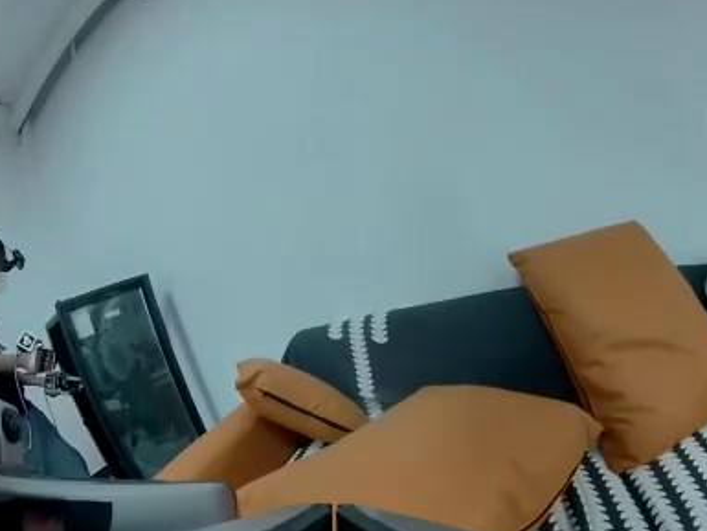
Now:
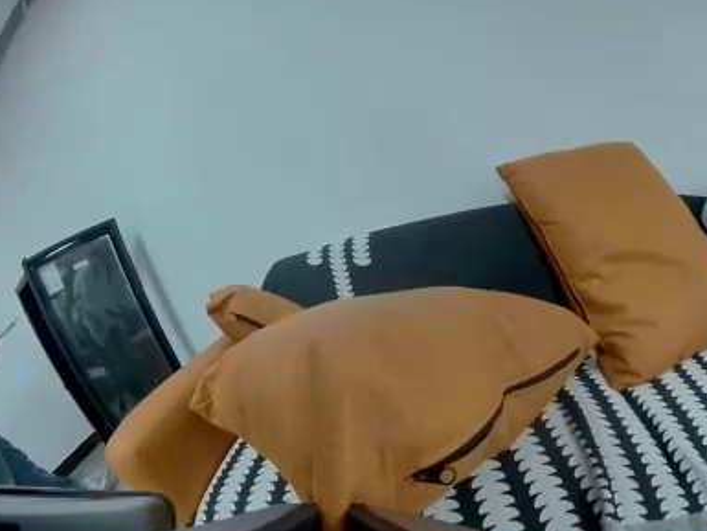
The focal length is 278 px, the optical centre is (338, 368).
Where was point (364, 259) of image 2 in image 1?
[382, 337]
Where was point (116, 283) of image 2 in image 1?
[143, 327]
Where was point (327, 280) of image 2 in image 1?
[346, 354]
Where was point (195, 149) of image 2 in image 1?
[229, 217]
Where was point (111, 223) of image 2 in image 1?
[144, 278]
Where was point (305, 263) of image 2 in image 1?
[326, 336]
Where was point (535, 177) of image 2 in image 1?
[543, 266]
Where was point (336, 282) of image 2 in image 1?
[355, 356]
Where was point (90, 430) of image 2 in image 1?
[102, 464]
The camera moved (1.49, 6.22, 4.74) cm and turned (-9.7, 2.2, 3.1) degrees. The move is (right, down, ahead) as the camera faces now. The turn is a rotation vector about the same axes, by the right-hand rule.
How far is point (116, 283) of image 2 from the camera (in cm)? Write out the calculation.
Same point in image 1: (143, 327)
Lens distortion: too large to triangulate
Estimated depth ≈ 86.6 cm
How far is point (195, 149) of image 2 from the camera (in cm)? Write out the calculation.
Same point in image 1: (229, 217)
Lens distortion: too large to triangulate
Estimated depth ≈ 68.6 cm
